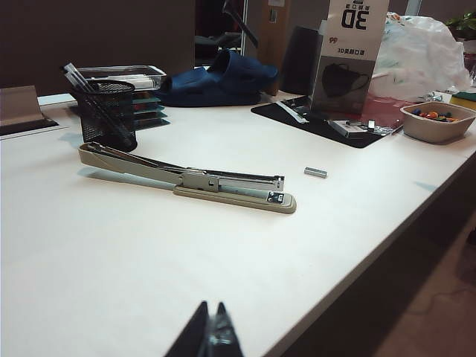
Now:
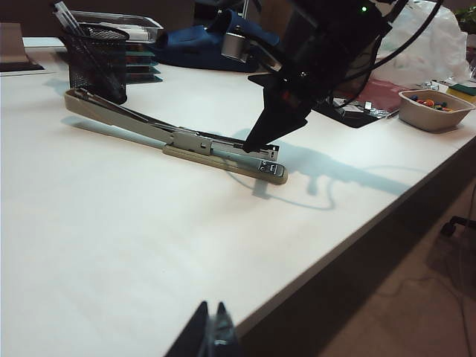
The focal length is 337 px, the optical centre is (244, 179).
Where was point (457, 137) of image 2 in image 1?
[465, 146]
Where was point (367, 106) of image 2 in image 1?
[370, 125]
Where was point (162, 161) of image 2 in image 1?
[173, 202]
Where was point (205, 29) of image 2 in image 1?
[206, 69]
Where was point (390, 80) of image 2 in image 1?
[391, 96]
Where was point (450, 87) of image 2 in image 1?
[453, 95]
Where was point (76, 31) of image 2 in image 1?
[85, 89]
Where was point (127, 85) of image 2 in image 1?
[136, 132]
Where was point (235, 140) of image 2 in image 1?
[241, 174]
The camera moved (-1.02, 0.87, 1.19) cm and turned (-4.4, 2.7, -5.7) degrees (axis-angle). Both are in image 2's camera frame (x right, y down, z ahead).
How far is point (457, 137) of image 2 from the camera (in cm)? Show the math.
Same point in image 1: (465, 146)
Lens distortion: small
Corrected for the turn = (465, 146) rotated by (4.4, -2.7, 5.7) degrees = (448, 142)
Shift in x = 448 − 457 = -9 px, too small to triangulate
Depth ≈ 69.2 cm
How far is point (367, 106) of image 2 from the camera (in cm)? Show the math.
Same point in image 1: (370, 125)
Lens distortion: small
Corrected for the turn = (370, 125) rotated by (4.4, -2.7, 5.7) degrees = (360, 111)
Shift in x = 360 − 367 = -7 px, too small to triangulate
Depth ≈ 71.3 cm
